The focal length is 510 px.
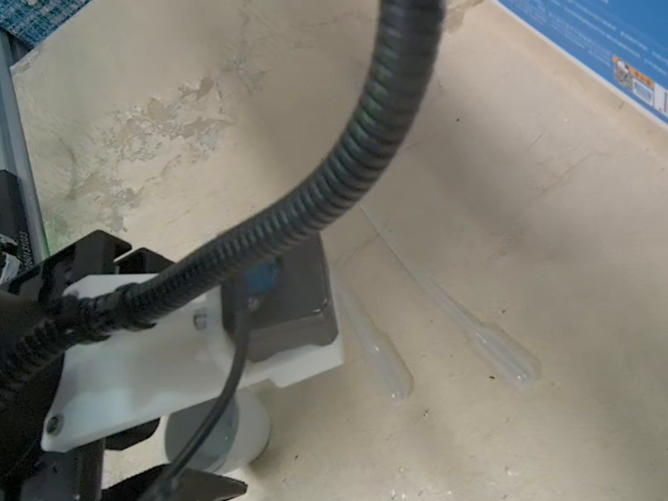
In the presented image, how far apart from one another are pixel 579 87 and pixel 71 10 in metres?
0.589

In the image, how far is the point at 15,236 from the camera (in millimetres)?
453

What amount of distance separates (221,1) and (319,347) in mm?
378

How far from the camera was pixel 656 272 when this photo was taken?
8.50 inches

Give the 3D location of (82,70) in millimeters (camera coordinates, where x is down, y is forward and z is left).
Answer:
(-155, 522, 220)

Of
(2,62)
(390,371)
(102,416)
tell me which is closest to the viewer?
(102,416)

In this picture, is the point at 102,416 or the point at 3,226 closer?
the point at 102,416

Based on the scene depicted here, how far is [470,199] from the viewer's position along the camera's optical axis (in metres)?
0.278

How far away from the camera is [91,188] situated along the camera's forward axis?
1.461ft

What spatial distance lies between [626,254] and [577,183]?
0.044m

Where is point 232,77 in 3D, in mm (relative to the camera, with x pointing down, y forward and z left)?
(-126, 418, 74)

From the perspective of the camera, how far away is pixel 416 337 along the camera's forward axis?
0.266 meters

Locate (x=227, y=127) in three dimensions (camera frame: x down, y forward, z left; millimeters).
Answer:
(-85, 397, 73)

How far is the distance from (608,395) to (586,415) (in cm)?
1.3

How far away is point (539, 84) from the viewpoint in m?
0.282

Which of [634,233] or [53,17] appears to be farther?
[53,17]

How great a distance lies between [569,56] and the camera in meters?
0.262

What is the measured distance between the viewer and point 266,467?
0.931 feet

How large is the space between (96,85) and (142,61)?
0.048 meters

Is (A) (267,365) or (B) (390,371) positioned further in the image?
(B) (390,371)

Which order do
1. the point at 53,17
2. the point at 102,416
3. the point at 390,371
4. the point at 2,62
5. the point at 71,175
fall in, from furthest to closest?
the point at 53,17 > the point at 2,62 > the point at 71,175 > the point at 390,371 > the point at 102,416

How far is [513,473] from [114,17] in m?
0.517

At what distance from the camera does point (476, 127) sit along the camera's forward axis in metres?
0.293
